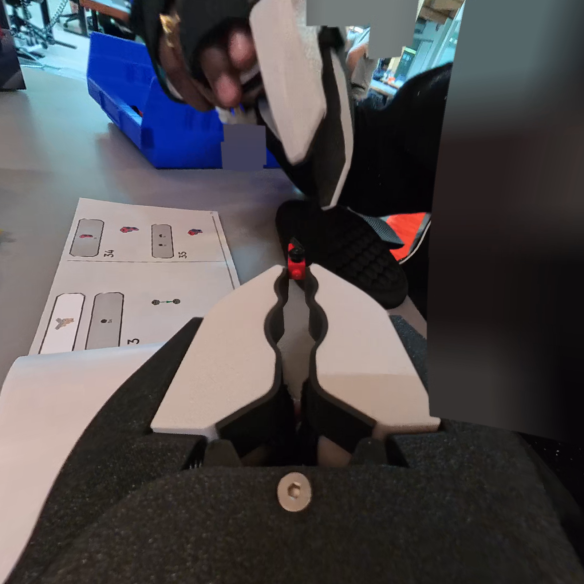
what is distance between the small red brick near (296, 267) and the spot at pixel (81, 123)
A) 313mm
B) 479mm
B
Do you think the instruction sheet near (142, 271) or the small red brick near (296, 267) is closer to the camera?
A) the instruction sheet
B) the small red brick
B
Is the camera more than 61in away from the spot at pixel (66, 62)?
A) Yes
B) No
A
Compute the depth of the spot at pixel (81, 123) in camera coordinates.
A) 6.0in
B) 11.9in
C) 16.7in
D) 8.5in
C
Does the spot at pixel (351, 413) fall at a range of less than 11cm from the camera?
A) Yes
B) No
A
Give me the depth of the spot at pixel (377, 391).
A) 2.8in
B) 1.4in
A
